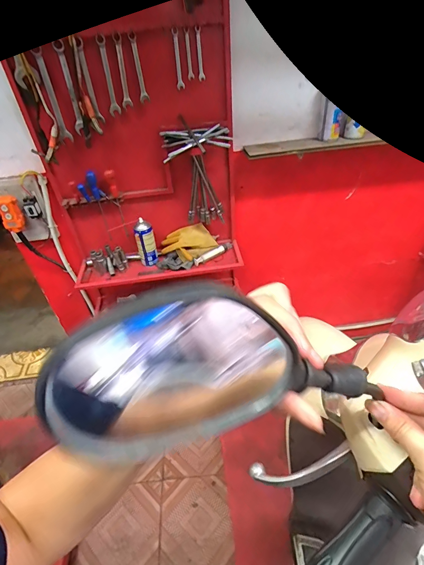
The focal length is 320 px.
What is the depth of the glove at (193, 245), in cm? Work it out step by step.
Edges: (161, 254), (206, 228)
Real size across the view ≈ 19.1 cm
Apparent size = sqrt((206 - 161)^2 + (254 - 228)^2) = 52 px
Depth = focal length * real size / apparent size = 320 * 19.1 / 52 = 117.5 cm
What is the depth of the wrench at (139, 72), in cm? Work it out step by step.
Edges: (132, 33), (145, 101)
Real size across the view ≈ 17.9 cm
Apparent size = sqrt((145 - 132)^2 + (101 - 33)^2) = 69 px
Depth = focal length * real size / apparent size = 320 * 17.9 / 69 = 83.0 cm
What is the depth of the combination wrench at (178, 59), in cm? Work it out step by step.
Edges: (175, 27), (181, 89)
Real size across the view ≈ 16.2 cm
Apparent size = sqrt((181 - 175)^2 + (89 - 27)^2) = 62 px
Depth = focal length * real size / apparent size = 320 * 16.2 / 62 = 83.6 cm
